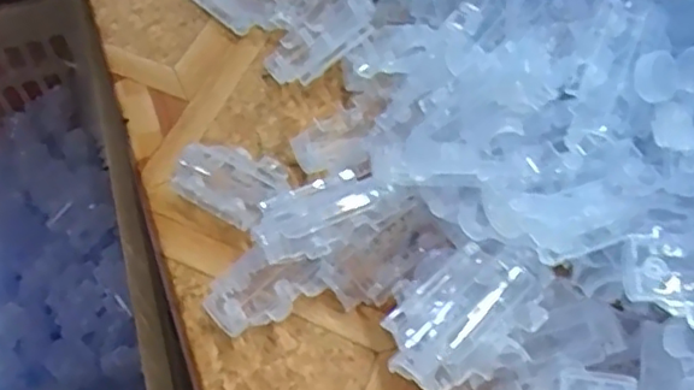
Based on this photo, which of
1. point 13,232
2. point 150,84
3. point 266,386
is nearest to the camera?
point 266,386

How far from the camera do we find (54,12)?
35.44 inches

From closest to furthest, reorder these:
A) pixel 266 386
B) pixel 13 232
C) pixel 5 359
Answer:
pixel 266 386, pixel 5 359, pixel 13 232

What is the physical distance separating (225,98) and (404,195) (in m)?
0.13

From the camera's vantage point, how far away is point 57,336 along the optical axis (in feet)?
2.76

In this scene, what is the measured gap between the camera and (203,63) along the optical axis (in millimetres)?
430

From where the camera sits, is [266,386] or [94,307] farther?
[94,307]

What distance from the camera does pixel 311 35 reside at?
41.7 centimetres

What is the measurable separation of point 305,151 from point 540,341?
0.16 meters

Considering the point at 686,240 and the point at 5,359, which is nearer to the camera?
the point at 686,240

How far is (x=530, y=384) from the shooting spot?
10.84 inches

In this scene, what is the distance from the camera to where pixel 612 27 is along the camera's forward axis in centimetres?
29.7

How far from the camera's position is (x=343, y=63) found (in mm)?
407

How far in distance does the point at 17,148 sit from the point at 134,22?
0.61 metres

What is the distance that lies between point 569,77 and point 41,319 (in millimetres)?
739

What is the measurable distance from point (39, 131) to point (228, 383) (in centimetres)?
80.5

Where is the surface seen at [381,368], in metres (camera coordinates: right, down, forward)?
(0.015, 0.076, 0.318)

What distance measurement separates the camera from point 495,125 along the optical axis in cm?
29.1

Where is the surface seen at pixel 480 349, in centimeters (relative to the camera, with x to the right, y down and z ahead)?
(4.7, 5.5, 25.7)

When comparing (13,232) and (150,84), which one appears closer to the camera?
(150,84)

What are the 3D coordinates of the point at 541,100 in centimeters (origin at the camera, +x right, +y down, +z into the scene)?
(7.8, -3.8, 29.0)

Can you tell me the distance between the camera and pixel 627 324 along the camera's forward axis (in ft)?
0.92

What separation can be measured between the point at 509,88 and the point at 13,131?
88.5 cm
